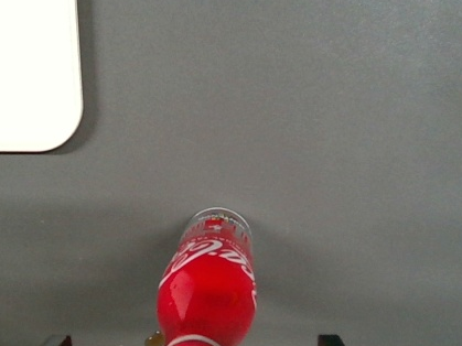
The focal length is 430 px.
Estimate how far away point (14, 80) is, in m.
0.302
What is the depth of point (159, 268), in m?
0.332
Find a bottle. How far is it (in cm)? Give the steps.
Position in the image: (207, 285)
Edge pixels: (157, 316), (251, 323)
Span in pixels = sqrt((251 - 157)**2 + (323 - 316)**2) = 94 px
Real span ~ 4.6 cm
Depth = focal length * real span / span in pixels = 430 * 4.6 / 94 = 21.0 cm
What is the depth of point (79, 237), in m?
0.329
